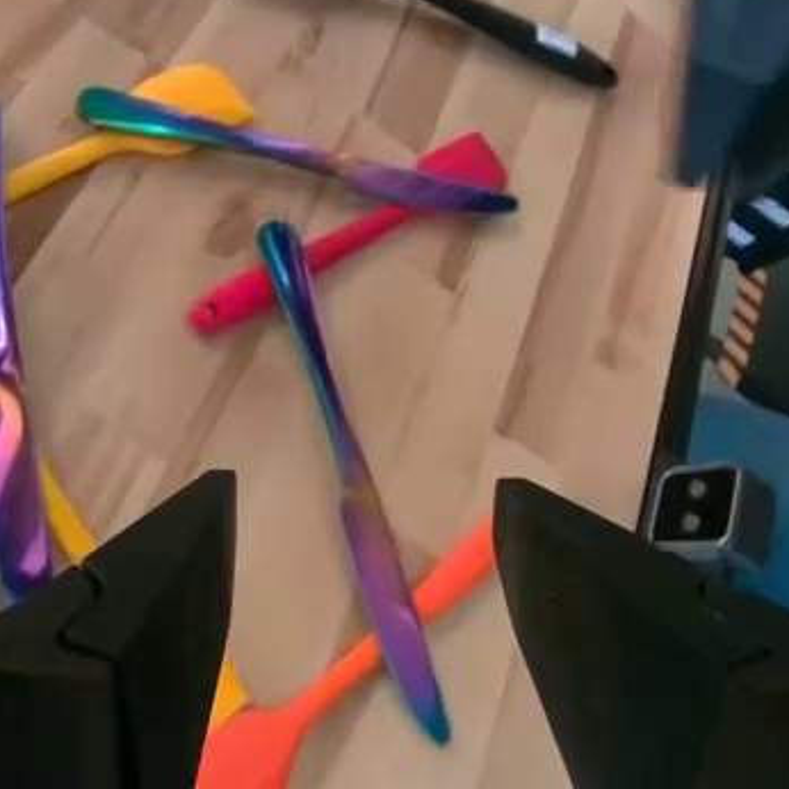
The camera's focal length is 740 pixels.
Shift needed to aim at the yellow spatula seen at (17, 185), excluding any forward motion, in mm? To point right at the yellow spatula seen at (17, 185), I need to shift 124 millimetres to the left and 30 millimetres up.
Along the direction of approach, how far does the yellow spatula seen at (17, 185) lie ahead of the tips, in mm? The yellow spatula seen at (17, 185) lies ahead of the gripper tips, along the gripper axis, by 211 millimetres.
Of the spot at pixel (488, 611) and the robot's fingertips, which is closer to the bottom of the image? The spot at pixel (488, 611) is nearer the bottom of the image than the robot's fingertips.
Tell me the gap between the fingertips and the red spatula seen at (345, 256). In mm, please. Distance from the claw tips to the red spatula seen at (345, 256) is estimated at 259 millimetres.
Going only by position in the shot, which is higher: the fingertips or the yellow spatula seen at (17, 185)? The yellow spatula seen at (17, 185) is higher in the shot.
